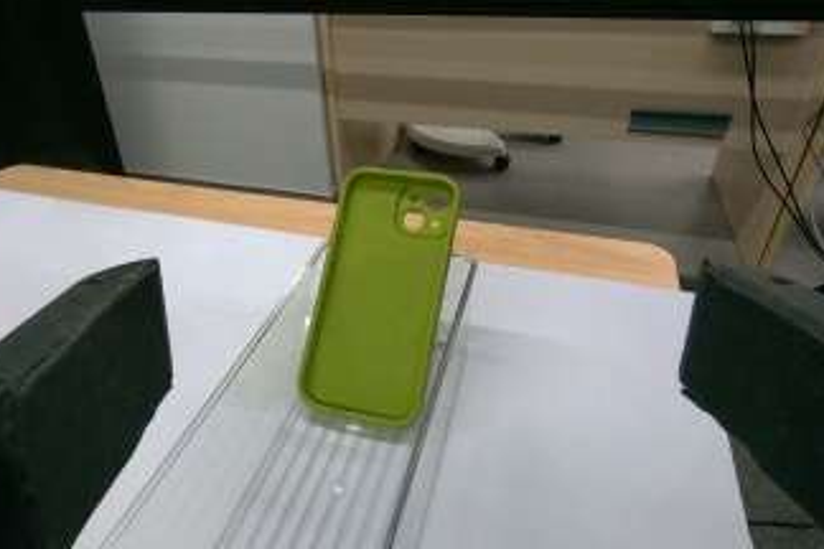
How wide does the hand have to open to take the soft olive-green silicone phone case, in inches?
2.9 inches

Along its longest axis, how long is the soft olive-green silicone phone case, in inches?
6.0 inches

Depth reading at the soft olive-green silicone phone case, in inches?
12.8 inches

